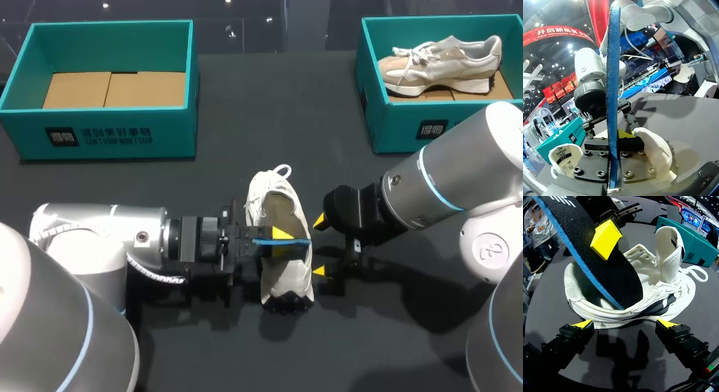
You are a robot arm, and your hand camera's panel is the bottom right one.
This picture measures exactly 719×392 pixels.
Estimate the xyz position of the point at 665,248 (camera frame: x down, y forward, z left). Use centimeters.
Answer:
(-6.6, 10.0, -6.4)

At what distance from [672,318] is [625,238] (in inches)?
16.28

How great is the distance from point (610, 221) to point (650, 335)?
199mm

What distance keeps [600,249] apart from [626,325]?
0.494 ft

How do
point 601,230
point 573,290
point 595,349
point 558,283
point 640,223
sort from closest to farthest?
point 601,230
point 573,290
point 595,349
point 558,283
point 640,223

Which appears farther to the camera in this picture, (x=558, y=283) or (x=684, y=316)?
(x=558, y=283)

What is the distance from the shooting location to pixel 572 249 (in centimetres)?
4.6

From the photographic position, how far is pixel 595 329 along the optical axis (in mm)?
164

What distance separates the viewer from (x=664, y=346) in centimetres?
14.4

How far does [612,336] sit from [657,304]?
0.107 metres

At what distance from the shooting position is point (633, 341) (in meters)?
0.153

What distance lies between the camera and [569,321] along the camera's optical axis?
0.169m

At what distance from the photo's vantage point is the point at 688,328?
0.214 feet

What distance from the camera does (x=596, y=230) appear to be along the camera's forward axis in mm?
67

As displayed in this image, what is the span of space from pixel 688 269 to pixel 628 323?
0.527 feet

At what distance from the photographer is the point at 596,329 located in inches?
6.47

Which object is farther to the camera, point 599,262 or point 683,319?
point 683,319

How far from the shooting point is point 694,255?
257mm

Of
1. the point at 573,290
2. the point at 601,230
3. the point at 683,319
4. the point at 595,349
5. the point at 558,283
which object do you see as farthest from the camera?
the point at 558,283

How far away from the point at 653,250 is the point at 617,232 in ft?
1.034

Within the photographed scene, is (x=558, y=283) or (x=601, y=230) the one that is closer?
(x=601, y=230)

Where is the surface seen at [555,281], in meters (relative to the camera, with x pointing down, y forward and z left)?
(-0.040, 0.228, 0.223)

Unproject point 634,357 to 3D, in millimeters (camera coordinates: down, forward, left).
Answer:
(126, 135, -25)
